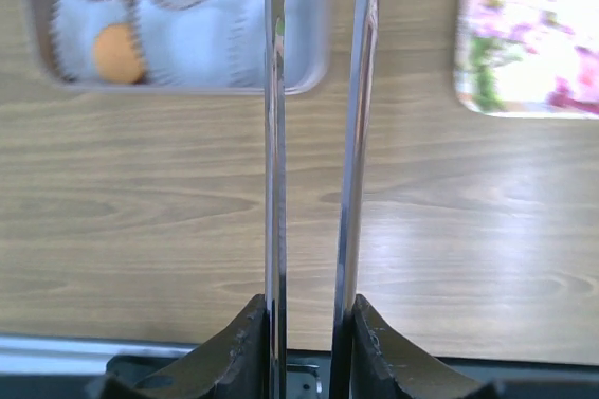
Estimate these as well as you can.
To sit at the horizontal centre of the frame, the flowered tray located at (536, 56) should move left.
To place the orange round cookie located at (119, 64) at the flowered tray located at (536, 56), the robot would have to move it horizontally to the right in the image.
